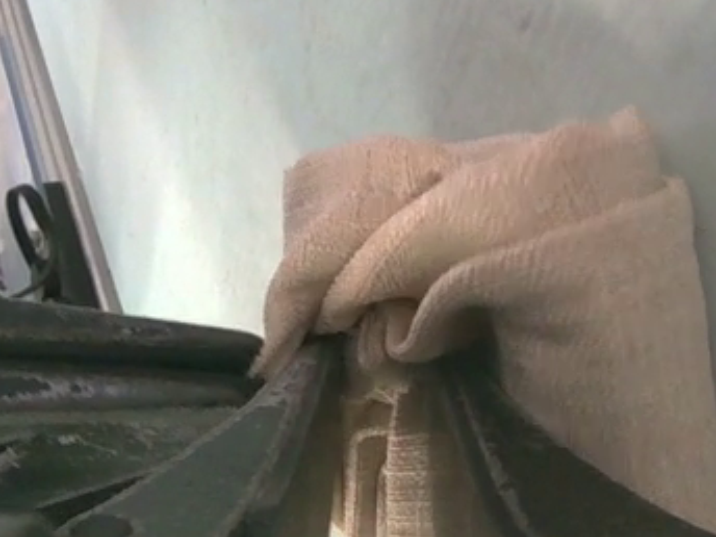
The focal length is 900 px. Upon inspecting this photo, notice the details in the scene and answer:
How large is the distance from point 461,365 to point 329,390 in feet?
0.062

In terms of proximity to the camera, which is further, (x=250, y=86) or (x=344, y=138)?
(x=250, y=86)

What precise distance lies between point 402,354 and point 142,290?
0.252 m

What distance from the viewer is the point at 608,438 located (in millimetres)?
110

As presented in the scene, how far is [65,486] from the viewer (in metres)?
0.145

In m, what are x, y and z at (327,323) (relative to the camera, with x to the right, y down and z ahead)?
(-0.004, 0.008, 0.137)

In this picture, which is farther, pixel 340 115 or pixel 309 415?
pixel 340 115

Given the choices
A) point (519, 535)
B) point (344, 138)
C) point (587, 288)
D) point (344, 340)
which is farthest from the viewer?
point (344, 138)

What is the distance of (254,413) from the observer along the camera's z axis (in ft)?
0.351

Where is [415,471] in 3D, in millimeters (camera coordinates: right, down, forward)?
(9, 32, 143)

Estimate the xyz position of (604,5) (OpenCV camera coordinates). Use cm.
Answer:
(3.3, -3.5, 11.8)

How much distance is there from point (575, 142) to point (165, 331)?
0.067 m

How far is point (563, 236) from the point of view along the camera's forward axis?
0.106 m

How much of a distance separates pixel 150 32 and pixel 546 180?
22.8cm

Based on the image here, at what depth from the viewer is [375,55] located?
173mm

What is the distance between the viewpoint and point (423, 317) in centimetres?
11.9

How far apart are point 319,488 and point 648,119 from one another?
6.5 centimetres

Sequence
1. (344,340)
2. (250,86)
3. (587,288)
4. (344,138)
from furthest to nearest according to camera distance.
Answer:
(250,86) > (344,138) > (344,340) > (587,288)

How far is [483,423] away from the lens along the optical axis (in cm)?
10.5

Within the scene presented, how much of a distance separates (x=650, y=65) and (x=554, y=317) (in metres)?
0.034

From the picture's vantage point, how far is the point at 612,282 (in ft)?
0.349

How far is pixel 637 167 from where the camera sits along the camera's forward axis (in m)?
0.109

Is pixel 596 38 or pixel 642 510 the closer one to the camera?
pixel 642 510
